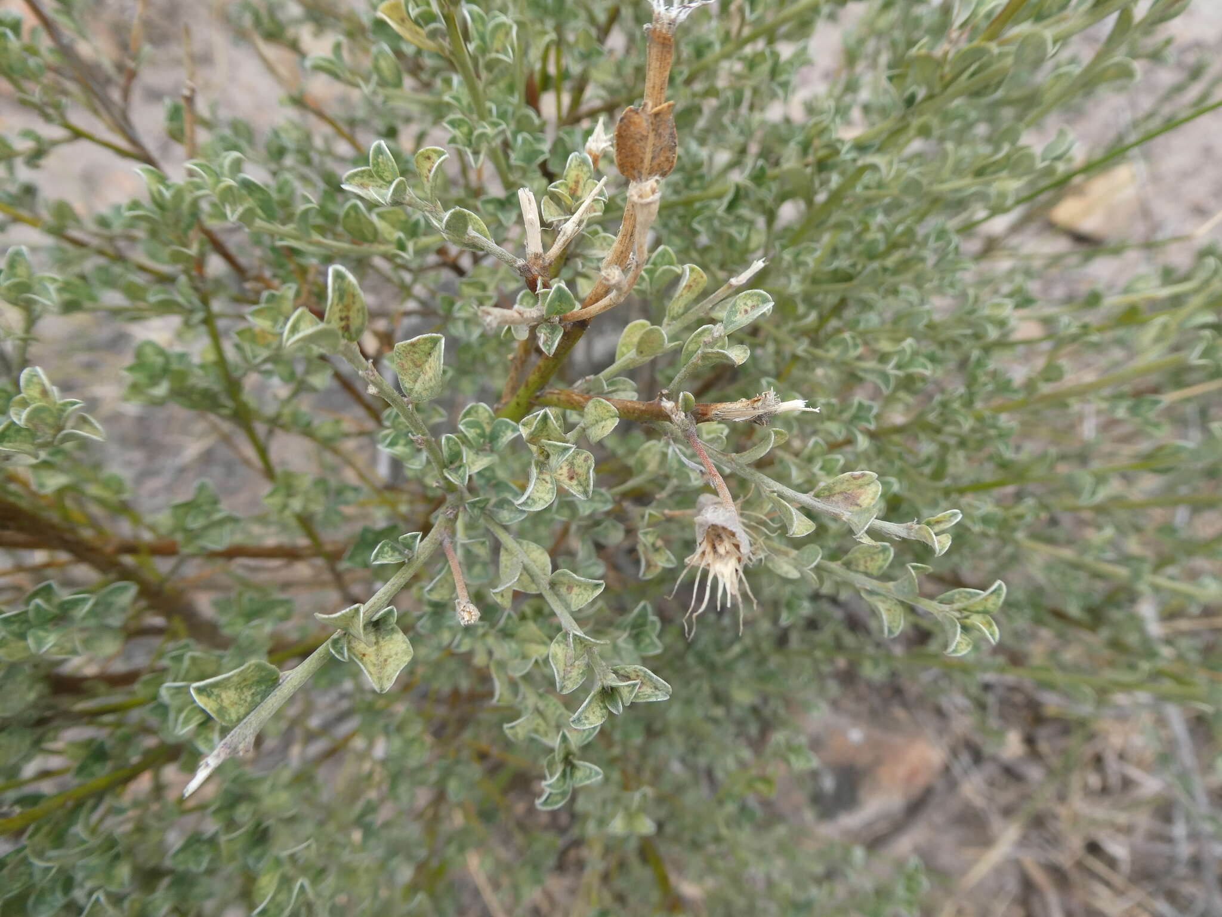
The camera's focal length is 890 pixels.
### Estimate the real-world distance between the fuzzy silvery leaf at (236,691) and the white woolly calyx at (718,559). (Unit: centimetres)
5.9 centimeters.

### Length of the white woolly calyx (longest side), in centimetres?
1.7 centimeters.

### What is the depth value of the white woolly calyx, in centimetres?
11.0 centimeters.

